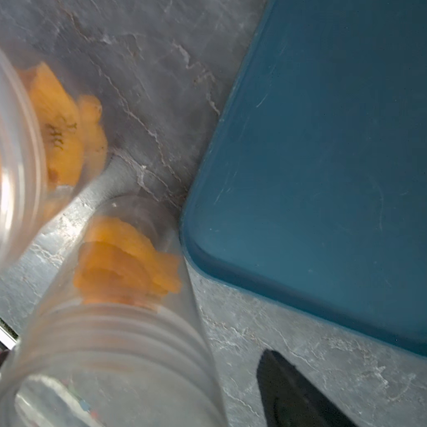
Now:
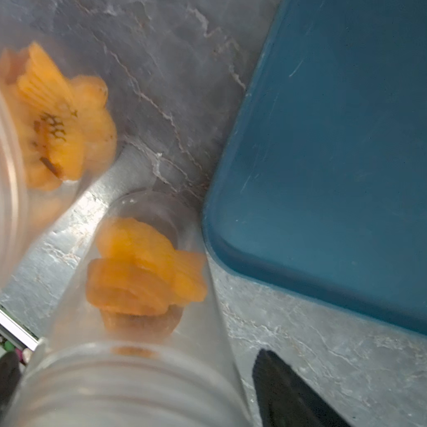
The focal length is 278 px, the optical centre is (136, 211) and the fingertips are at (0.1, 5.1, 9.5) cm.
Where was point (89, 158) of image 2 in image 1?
[82, 166]
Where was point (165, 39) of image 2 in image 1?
[152, 68]
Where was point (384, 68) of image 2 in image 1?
[333, 105]
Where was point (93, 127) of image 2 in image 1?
[88, 139]
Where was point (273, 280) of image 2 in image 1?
[241, 284]
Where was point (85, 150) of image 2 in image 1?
[79, 158]
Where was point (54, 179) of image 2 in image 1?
[49, 183]
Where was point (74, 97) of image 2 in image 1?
[75, 112]
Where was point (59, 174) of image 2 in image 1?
[54, 179]
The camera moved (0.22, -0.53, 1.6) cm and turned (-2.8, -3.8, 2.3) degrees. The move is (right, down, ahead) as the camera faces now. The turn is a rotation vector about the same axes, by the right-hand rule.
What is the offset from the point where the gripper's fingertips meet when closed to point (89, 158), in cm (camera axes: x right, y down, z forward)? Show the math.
Same point in image 1: (82, 166)
Lens distortion: small
Corrected for the turn = (82, 166) rotated by (2.8, 3.8, -2.3) degrees = (98, 154)
Shift in x = 98 - 89 = 9 px, too small to triangulate
Depth: about 13.0 cm
Right of the camera: about -2.2 cm
Down from the camera: about -2.3 cm
Offset = (right, down, depth) - fingertips = (-2.2, -2.3, 13.0) - (0.1, 5.1, 9.5) = (-2.3, -7.4, 3.5) cm
Between the fingers? no
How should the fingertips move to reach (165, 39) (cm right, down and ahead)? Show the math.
Same point in image 1: (152, 68)
Lens distortion: small, but non-square pixels can throw off triangulation
Depth: about 13.4 cm
Right of the camera: about 1.4 cm
Down from the camera: about -7.7 cm
Offset = (right, down, depth) - fingertips = (1.4, -7.7, 13.4) - (0.1, 5.1, 9.5) = (1.3, -12.8, 3.9) cm
Between the fingers? no
